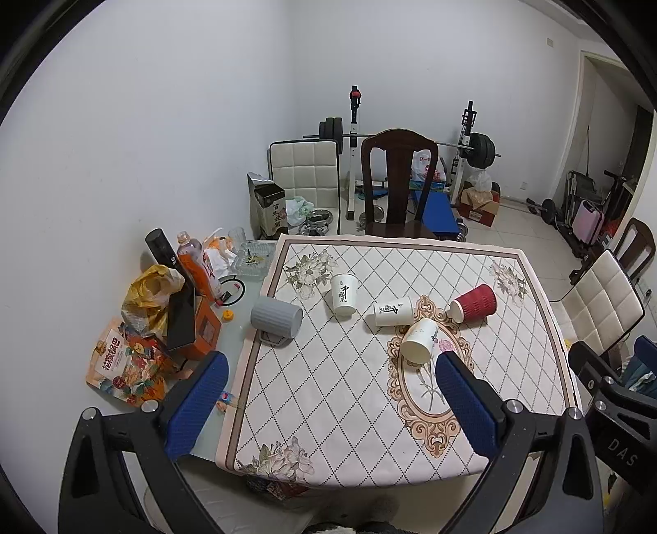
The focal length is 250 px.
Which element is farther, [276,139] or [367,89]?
[367,89]

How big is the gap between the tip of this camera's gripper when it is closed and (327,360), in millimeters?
445

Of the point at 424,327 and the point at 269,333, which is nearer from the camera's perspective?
the point at 424,327

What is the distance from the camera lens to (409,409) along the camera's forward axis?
460mm

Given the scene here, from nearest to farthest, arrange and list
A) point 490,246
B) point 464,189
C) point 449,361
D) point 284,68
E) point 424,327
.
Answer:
point 449,361, point 424,327, point 490,246, point 284,68, point 464,189

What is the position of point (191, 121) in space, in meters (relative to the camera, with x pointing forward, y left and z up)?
(0.611, 0.447, 0.508)

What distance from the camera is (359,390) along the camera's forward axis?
0.499 m

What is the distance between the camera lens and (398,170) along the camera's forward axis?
121.1cm

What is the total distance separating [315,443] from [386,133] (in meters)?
1.273

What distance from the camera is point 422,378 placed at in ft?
1.659

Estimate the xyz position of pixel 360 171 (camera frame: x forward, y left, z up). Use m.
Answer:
(2.329, -0.301, 1.050)

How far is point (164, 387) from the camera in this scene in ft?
1.545

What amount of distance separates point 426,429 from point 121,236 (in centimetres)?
79.3

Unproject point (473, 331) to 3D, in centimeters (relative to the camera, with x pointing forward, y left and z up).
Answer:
(57.1, -37.2, -13.7)

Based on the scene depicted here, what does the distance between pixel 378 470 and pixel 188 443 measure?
0.457 metres

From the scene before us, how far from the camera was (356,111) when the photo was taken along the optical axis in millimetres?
1705

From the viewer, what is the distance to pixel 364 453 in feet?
1.325

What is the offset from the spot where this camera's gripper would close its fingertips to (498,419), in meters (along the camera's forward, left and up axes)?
(-0.067, -0.059, -0.014)

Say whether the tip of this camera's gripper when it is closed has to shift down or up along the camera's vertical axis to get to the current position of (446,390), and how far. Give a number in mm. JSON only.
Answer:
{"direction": "down", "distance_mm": 18}

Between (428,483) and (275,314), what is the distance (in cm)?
49.7

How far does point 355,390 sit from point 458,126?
7.994 ft

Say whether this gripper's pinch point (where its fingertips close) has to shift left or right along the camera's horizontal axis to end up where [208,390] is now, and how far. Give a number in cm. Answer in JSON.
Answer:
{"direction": "left", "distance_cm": 5.4}

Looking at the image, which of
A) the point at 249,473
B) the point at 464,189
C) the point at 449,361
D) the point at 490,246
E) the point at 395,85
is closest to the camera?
the point at 449,361

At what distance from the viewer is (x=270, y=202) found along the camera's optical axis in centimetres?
113.6

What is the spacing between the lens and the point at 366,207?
1365 mm

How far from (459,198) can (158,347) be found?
8.142ft

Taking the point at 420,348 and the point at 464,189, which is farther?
the point at 464,189
